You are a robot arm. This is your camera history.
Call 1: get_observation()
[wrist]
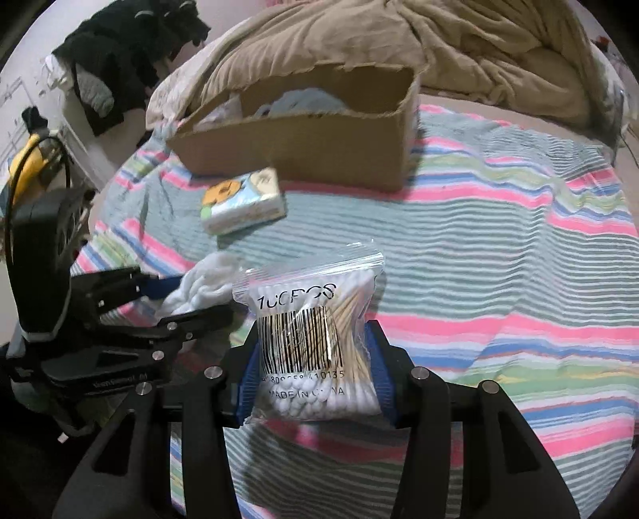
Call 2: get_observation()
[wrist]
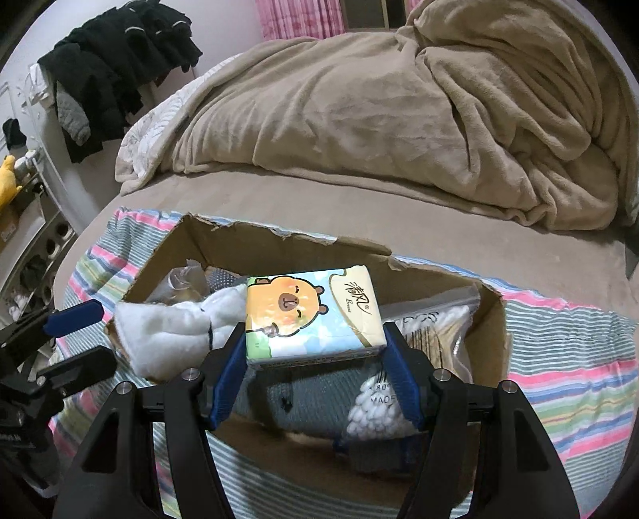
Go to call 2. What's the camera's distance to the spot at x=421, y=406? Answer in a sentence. Measured from the camera, the spot at x=421, y=406 is 6.4 cm away.
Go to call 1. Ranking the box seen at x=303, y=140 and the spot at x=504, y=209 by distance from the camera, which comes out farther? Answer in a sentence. Of the box seen at x=303, y=140 and the spot at x=504, y=209, the more distant from the viewpoint is the box seen at x=303, y=140.
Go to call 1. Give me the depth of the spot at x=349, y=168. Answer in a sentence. Relative to the camera, the spot at x=349, y=168 sits at a depth of 17.0 cm.
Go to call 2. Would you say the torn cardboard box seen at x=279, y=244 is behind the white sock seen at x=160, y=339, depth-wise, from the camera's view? yes
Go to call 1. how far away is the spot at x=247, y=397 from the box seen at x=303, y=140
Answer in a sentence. distance from the box seen at x=303, y=140 to the spot at x=247, y=397 is roughly 16.1 cm
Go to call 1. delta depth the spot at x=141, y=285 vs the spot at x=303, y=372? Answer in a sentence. The depth of the spot at x=141, y=285 minus the depth of the spot at x=303, y=372 comes out to 6.6 cm.
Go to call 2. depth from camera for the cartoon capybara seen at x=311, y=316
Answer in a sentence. From the lens, the cartoon capybara seen at x=311, y=316 is about 11.0 cm away.
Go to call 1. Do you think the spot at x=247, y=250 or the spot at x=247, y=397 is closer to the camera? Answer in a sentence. Comparing how far the spot at x=247, y=250 and the spot at x=247, y=397 are from the camera, the nearer is the spot at x=247, y=397.
